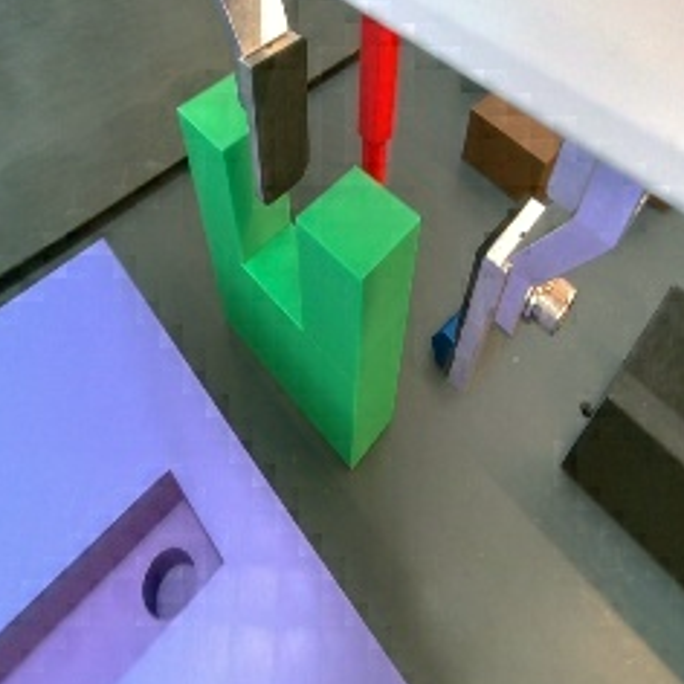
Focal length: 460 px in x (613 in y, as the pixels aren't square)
- How far is the spot at column 126, row 499 from where the picture was taken? Answer in a sentence.
- Along the camera's viewing axis, the spot at column 126, row 499 is 152 mm out.
- How long would a straight line from the spot at column 24, row 679 to the spot at column 221, row 33 be? Answer in a sentence.
- As the crow flies, the spot at column 24, row 679 to the spot at column 221, row 33 is 306 mm.
- What is the depth value of the spot at column 24, row 679? Answer in a sentence.
- From the viewpoint of this photo, the spot at column 24, row 679 is 144 mm away.
- From the camera's point of view, is the spot at column 33, row 384 or the spot at column 215, row 62 farther away? Answer in a sentence.
- Ranking the spot at column 215, row 62 and the spot at column 33, row 384 by depth, the farther comes out as the spot at column 215, row 62.
- Which is nearer to the camera, would you say: the spot at column 221, row 33 or the spot at column 375, row 308? Answer in a sentence.
- Of the spot at column 221, row 33 and the spot at column 375, row 308, the lower depth value goes to the spot at column 375, row 308.
- how far away is the spot at column 375, row 308 from the spot at column 215, row 62
Answer in a sentence.
- The real-world distance between the spot at column 215, row 62 and the spot at column 375, row 308 is approximately 241 mm.
- Is distance camera to the spot at column 47, row 152 smaller than 600 mm? Yes or no?
- yes
- What's the distance between the spot at column 126, row 499 and the spot at column 33, row 384? Answer in a sentence.
- As the crow flies, the spot at column 126, row 499 to the spot at column 33, row 384 is 57 mm.
